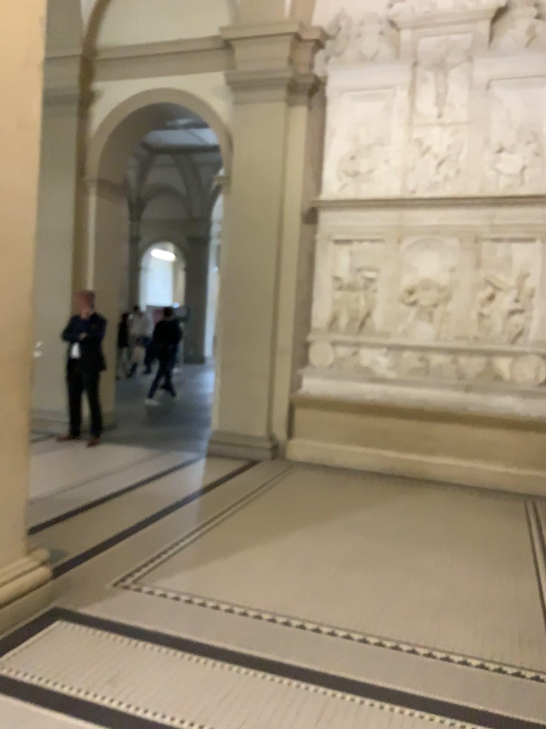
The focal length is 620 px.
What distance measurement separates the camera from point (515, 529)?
15.9ft

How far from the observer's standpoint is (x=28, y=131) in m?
2.93

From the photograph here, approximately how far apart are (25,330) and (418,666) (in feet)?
8.16

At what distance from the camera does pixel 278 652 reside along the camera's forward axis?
9.45ft

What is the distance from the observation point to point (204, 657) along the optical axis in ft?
9.18

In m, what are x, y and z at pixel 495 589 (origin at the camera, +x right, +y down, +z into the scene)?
(1.33, 1.37, 3.71)

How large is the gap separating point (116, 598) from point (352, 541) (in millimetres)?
1748

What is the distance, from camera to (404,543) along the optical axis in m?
4.36

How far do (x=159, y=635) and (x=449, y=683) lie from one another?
4.42ft

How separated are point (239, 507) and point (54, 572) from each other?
1785 mm

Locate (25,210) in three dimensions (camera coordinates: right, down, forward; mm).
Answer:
(-1196, -729, 2959)

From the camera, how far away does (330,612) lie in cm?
330

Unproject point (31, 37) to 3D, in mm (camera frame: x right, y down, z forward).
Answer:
(-1163, -1556, 2945)

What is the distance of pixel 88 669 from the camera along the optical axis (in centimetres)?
266

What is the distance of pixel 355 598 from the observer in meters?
3.48

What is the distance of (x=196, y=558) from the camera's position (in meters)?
3.94
